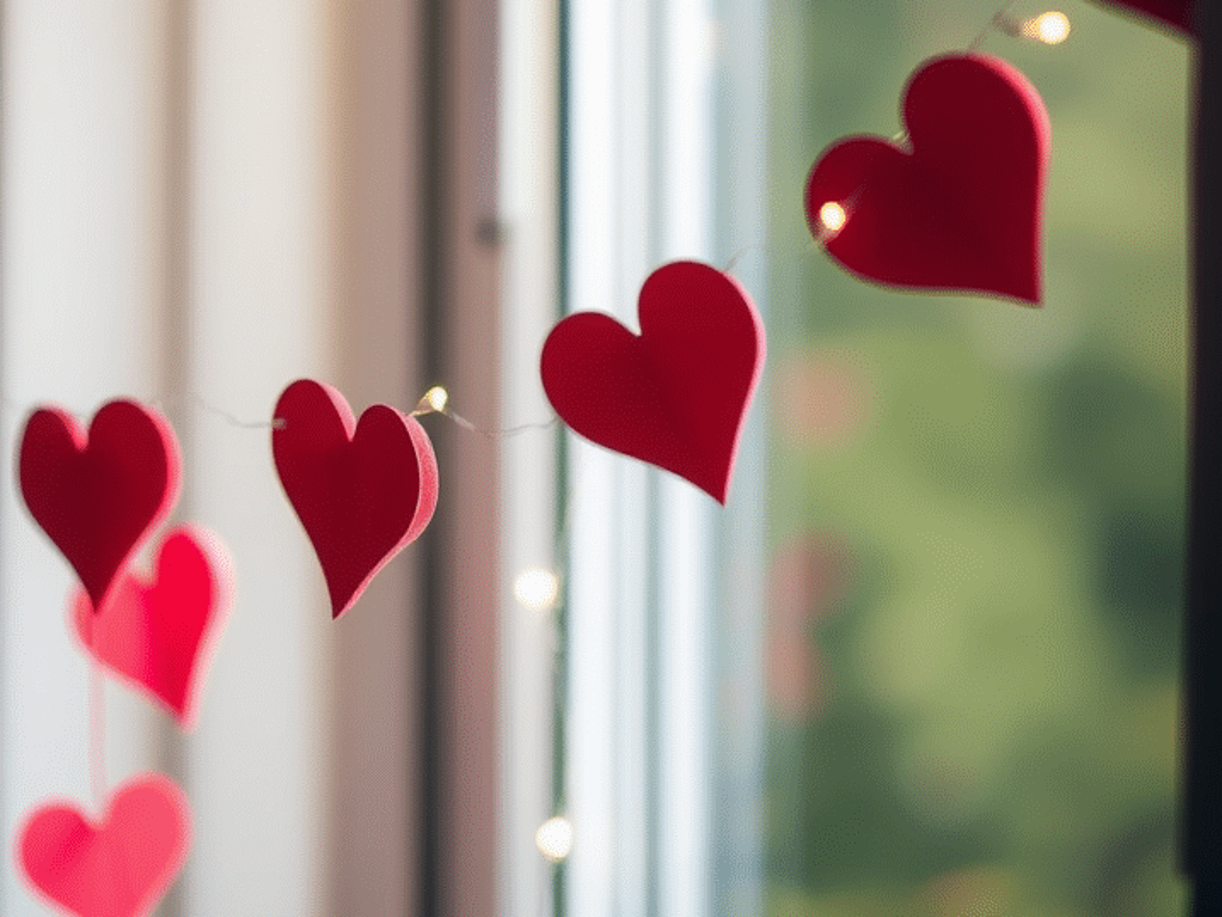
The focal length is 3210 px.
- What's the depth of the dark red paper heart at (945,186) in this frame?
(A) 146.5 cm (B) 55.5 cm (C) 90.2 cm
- C
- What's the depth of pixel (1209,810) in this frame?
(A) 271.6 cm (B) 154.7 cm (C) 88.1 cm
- C
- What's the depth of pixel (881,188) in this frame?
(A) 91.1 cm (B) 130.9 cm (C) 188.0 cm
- A
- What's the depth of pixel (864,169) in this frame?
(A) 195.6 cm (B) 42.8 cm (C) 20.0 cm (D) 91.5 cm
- D
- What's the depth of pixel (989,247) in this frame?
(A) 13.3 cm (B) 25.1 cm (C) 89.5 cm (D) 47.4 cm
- C
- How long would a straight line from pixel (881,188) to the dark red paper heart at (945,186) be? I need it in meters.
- 0.018 m.
